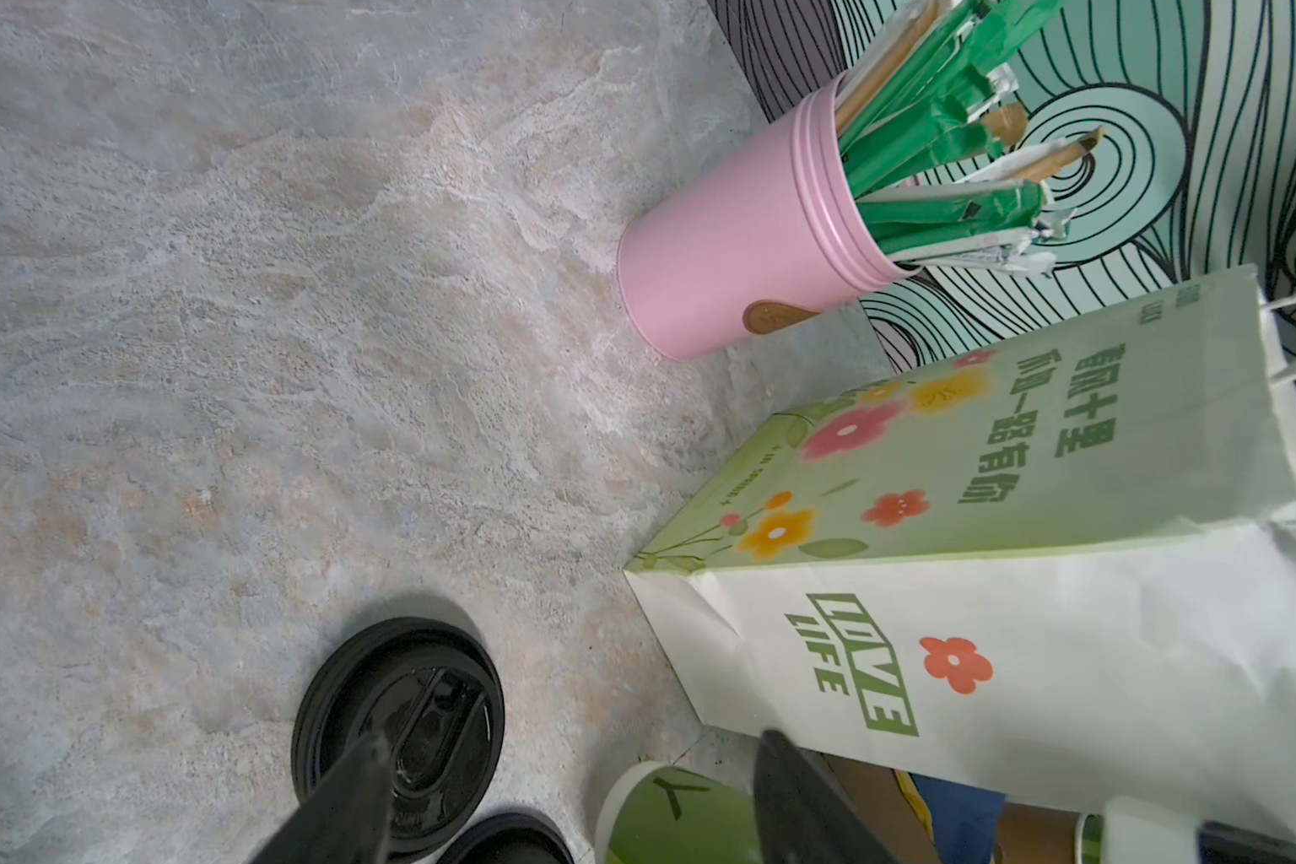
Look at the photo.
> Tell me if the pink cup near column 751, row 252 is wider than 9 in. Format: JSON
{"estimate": false}
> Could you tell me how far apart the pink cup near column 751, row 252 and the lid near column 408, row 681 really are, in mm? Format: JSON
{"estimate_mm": 264}
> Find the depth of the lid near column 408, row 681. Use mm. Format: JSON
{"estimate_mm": 232}
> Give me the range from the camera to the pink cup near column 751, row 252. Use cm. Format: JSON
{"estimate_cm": 31.5}
